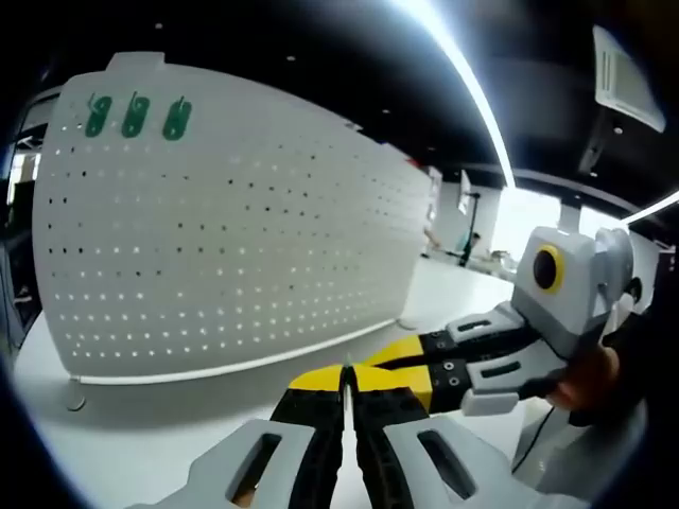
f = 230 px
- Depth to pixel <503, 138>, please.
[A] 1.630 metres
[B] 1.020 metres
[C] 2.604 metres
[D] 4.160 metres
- C
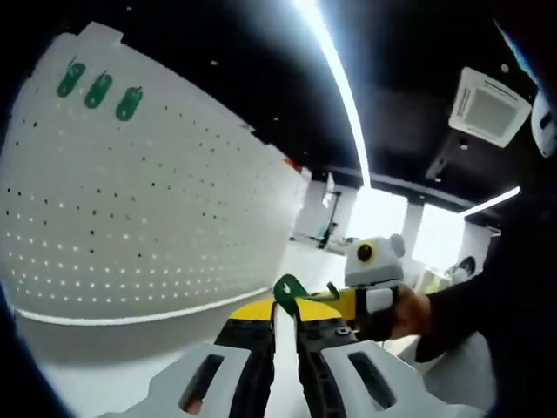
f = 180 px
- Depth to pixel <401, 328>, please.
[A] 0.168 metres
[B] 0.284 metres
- A
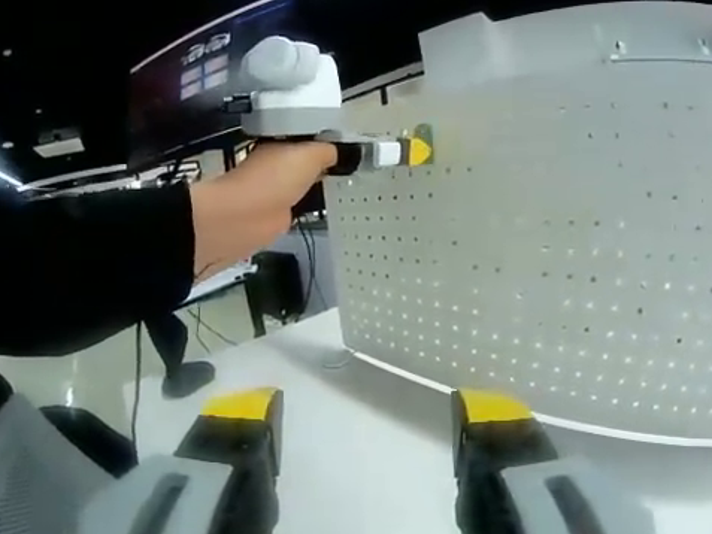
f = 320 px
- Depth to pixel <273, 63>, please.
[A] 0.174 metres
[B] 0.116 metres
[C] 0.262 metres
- A
